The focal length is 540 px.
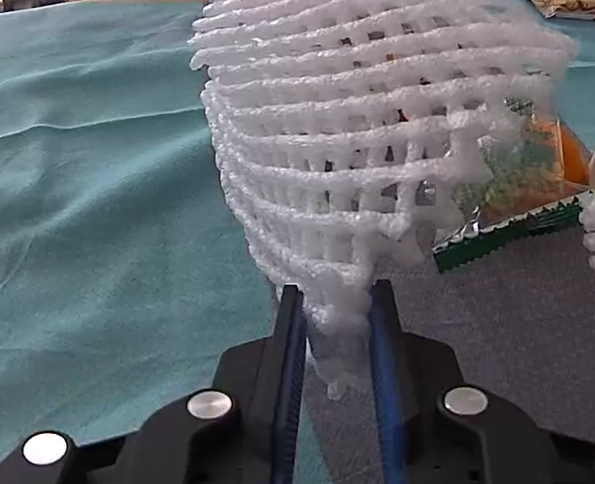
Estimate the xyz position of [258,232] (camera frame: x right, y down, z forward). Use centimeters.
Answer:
(-0.9, -0.2, 12.8)

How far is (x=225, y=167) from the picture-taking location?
5.45 inches

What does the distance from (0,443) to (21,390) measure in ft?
0.063

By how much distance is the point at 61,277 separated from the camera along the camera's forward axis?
0.177m

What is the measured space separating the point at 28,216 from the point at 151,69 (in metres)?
0.104

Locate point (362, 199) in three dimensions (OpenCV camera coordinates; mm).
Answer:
(13, -8, 107)

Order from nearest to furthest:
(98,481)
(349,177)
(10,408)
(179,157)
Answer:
(98,481) < (349,177) < (10,408) < (179,157)

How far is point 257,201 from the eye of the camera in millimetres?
126

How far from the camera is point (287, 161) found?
118 millimetres

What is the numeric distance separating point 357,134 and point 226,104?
4.2cm

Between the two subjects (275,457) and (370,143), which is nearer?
(275,457)

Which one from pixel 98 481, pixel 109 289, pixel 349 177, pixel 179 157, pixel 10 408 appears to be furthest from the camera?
pixel 179 157

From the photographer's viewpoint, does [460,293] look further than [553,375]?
Yes

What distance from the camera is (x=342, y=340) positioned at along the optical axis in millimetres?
109

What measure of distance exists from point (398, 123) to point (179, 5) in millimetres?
246

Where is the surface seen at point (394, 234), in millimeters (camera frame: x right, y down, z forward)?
(19, -1, 105)

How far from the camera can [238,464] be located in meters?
0.073

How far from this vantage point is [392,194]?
10.6 centimetres

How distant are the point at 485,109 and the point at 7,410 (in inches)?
6.17

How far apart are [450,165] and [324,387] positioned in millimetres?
85

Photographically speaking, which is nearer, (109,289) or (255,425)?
(255,425)

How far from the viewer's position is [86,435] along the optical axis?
0.143 metres

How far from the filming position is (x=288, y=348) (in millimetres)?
99
